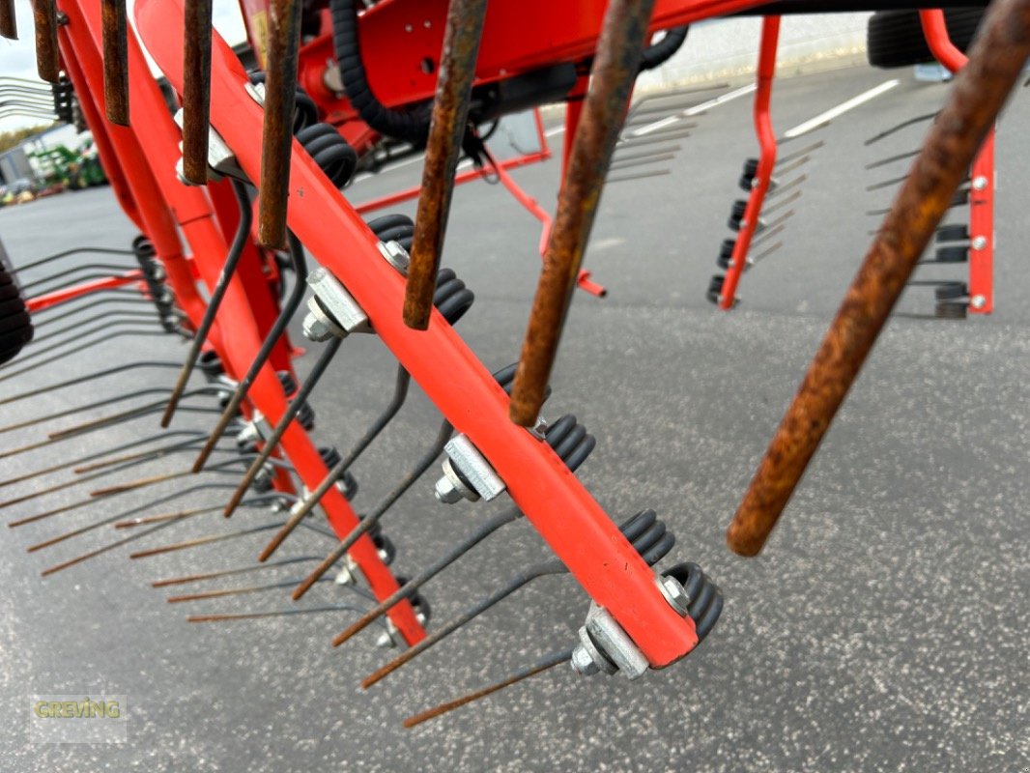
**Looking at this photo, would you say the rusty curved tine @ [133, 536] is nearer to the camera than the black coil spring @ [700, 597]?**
No.

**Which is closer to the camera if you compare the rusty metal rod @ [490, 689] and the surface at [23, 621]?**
The rusty metal rod @ [490, 689].

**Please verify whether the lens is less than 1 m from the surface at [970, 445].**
No.

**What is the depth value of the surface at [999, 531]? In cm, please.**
196.6 cm.

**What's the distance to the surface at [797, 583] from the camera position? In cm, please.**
194.3 cm.

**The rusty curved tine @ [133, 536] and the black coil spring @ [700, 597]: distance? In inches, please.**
41.6 in.

